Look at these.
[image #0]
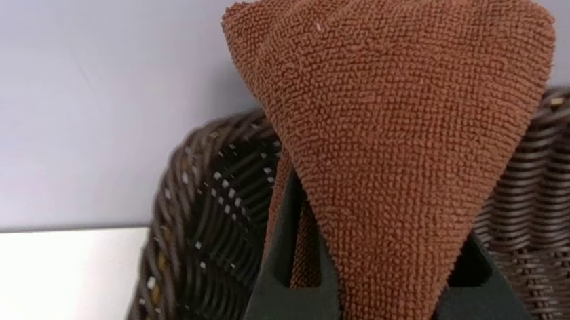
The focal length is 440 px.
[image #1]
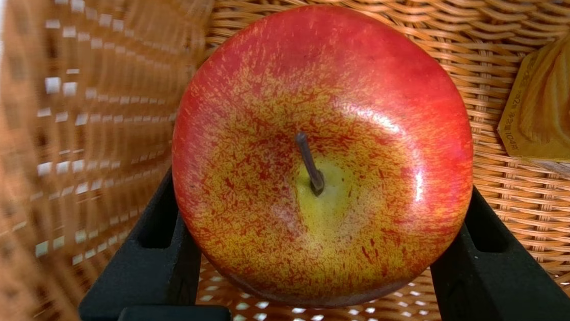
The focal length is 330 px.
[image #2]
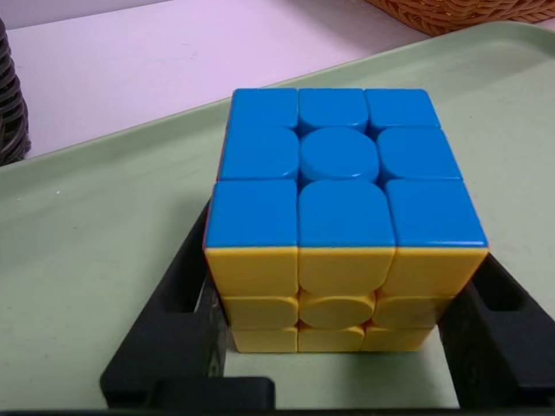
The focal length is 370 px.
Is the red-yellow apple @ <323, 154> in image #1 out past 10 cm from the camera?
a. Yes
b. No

b. No

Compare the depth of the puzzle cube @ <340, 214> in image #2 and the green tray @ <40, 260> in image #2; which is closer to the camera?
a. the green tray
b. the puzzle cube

b. the puzzle cube

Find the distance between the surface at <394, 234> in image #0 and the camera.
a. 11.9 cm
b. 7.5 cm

b. 7.5 cm

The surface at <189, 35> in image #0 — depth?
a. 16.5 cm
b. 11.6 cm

a. 16.5 cm

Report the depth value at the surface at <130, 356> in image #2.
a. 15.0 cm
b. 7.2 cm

b. 7.2 cm

